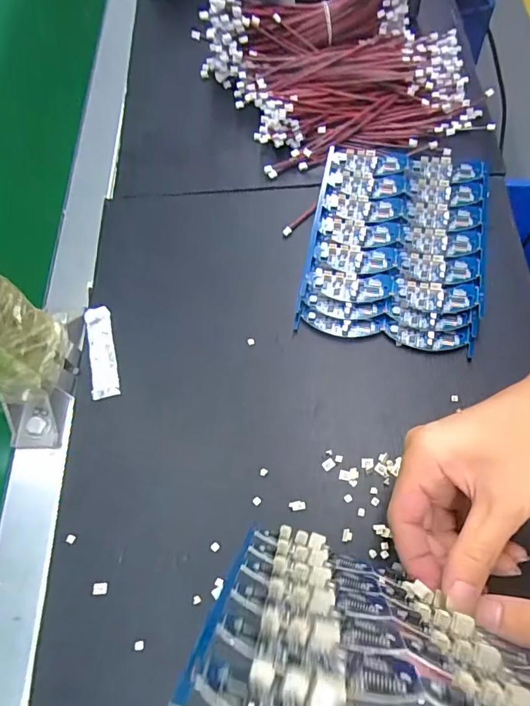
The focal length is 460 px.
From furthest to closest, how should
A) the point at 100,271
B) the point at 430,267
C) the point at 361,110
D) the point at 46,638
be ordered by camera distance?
the point at 361,110 > the point at 100,271 > the point at 430,267 > the point at 46,638

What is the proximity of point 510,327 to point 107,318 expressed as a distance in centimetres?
31.7

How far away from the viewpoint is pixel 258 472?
0.319 m

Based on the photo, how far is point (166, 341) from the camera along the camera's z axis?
0.372 meters

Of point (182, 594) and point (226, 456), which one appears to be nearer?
point (182, 594)

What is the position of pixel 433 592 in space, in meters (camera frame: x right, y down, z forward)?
(0.082, 0.118, 0.209)

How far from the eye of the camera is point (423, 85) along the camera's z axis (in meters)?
0.440

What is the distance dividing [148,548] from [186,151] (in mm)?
350

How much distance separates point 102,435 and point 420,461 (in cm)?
23.0

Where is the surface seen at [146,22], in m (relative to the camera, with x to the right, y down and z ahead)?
(-0.122, -0.349, 0.541)

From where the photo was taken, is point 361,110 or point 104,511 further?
point 361,110

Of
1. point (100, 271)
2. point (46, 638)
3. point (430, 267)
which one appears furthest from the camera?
point (100, 271)

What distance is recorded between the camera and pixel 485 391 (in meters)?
0.326

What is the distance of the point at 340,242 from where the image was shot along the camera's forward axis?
0.376 meters

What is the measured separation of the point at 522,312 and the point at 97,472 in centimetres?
33.8

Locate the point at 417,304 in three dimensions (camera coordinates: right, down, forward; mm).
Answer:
(116, -36, 344)

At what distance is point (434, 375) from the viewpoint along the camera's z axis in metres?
0.338

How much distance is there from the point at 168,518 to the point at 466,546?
19.6cm

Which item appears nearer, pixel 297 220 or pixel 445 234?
pixel 445 234

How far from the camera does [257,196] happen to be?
43.3 cm

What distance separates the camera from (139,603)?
292mm

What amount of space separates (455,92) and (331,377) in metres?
0.312

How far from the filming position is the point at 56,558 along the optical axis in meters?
0.313
